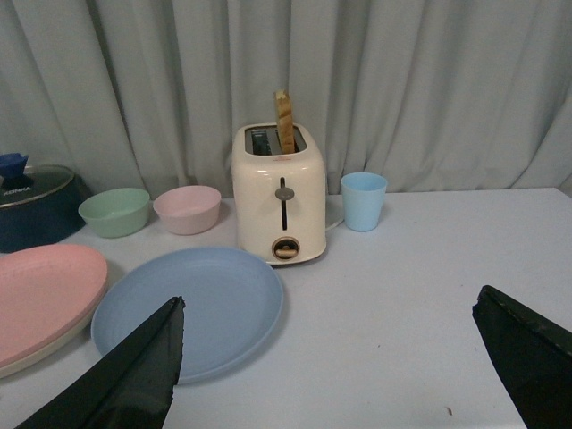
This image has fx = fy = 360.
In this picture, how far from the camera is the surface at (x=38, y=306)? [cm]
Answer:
About 46.8 centimetres from the camera.
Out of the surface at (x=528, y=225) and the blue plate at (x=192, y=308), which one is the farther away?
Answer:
My answer is the surface at (x=528, y=225).
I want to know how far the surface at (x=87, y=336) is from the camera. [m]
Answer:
I'd say 0.426 metres.
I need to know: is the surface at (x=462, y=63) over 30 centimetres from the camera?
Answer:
yes
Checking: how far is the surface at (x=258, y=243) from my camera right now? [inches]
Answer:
Somewhere near 19.9 inches.
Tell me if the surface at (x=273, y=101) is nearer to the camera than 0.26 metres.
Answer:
no
